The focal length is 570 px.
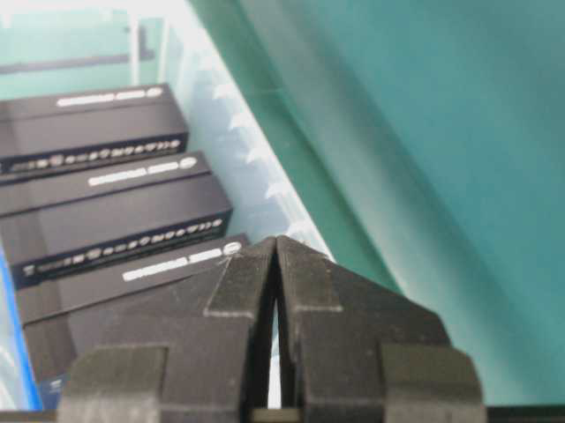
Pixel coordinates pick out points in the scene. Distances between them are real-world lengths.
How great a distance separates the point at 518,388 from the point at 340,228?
0.206 m

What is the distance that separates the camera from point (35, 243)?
1.101ft

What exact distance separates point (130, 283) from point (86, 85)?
0.208m

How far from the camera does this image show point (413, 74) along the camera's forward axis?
50.8cm

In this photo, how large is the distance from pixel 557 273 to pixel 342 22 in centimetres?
32.4

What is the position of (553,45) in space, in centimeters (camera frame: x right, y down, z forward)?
(18.5, -11.8, 38.6)

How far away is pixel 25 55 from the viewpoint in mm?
423

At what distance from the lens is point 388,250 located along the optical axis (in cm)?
53.9

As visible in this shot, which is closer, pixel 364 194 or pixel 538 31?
pixel 538 31

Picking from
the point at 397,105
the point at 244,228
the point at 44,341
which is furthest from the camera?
the point at 397,105

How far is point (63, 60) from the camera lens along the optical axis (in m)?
0.441

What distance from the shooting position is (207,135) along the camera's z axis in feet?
1.394

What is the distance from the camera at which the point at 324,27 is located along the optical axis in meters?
0.611

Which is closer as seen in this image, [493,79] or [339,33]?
[493,79]

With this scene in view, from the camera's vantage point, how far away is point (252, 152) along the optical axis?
37.2 cm

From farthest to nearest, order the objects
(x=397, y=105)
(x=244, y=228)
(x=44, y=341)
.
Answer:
1. (x=397, y=105)
2. (x=244, y=228)
3. (x=44, y=341)

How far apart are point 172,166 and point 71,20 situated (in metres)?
0.133

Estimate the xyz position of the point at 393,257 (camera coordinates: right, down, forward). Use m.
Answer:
(0.107, 0.036, 0.535)

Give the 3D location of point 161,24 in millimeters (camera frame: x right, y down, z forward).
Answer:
(-91, -152, 445)

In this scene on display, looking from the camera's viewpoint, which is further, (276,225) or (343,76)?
(343,76)

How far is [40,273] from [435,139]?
336 mm

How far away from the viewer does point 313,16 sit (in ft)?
2.046

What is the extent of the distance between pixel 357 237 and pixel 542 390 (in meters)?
0.203
